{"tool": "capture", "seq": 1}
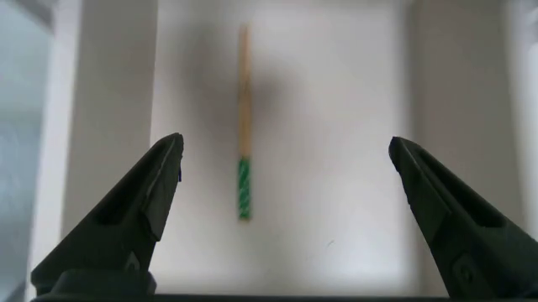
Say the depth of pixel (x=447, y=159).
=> From the viewpoint of this photo, pixel (x=447, y=159) is 22.9 centimeters away.
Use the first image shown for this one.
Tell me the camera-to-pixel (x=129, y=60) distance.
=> Relative to the camera, pixel (x=129, y=60) sits at a depth of 26.0 centimeters.
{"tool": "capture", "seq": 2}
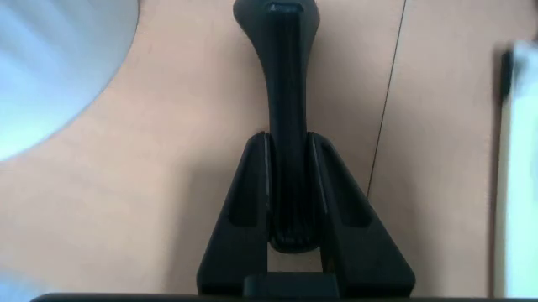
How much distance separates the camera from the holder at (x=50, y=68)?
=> The depth of the holder at (x=50, y=68) is 12.5 centimeters.
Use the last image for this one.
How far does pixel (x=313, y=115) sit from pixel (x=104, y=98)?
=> distance from pixel (x=104, y=98) to pixel (x=313, y=115) is roughly 11.3 centimeters
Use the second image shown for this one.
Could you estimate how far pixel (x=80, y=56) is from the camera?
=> Looking through the camera, pixel (x=80, y=56) is about 13.4 centimeters away.
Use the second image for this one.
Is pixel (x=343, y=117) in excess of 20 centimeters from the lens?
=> no
